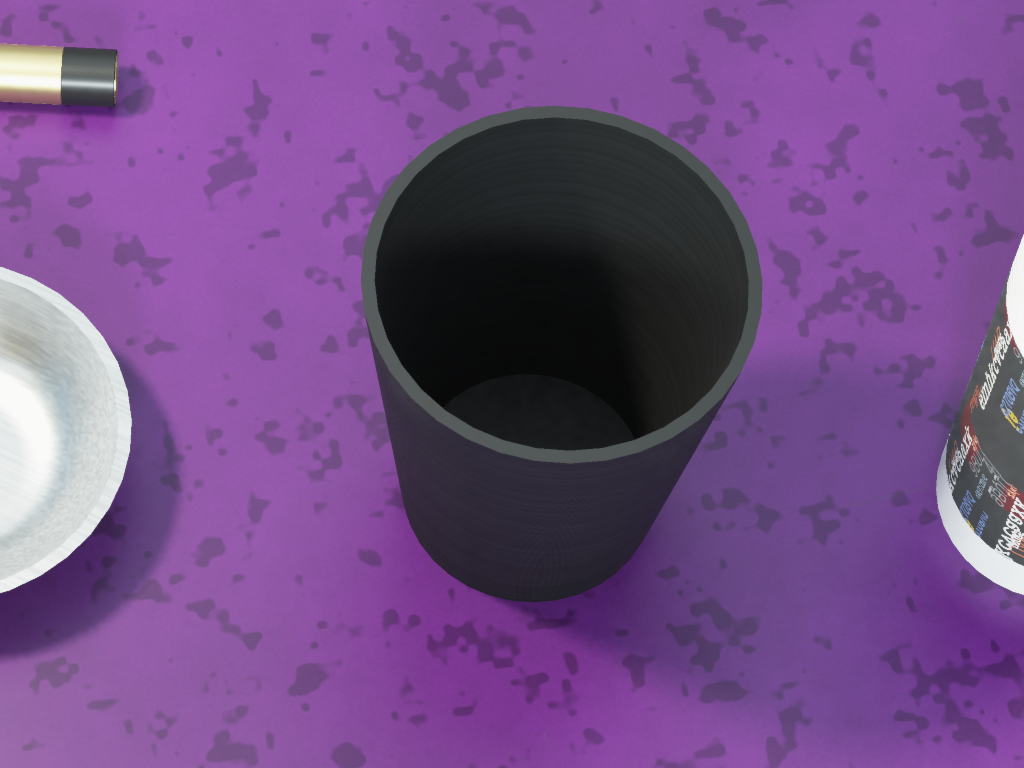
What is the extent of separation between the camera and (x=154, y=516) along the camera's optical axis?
98.2 centimetres

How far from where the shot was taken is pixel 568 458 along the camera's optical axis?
2.882 feet

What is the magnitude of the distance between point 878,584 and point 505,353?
10.4 centimetres

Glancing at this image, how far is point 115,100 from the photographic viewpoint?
1.023 metres

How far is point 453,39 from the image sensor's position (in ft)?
3.427

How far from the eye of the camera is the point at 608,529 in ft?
3.060

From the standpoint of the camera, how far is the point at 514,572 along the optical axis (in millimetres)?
956

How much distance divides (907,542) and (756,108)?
0.402ft

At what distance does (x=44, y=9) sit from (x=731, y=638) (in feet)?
0.777

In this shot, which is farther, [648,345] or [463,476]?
[648,345]

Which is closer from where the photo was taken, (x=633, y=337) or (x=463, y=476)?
(x=463, y=476)

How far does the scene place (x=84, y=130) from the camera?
1026 millimetres

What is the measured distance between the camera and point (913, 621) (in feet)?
3.223

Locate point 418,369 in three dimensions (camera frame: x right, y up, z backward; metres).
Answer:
(-0.022, 0.003, -0.966)

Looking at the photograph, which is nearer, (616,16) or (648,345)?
(648,345)

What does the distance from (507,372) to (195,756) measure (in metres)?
0.122

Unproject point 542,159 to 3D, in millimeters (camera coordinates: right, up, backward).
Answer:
(7, 50, -927)
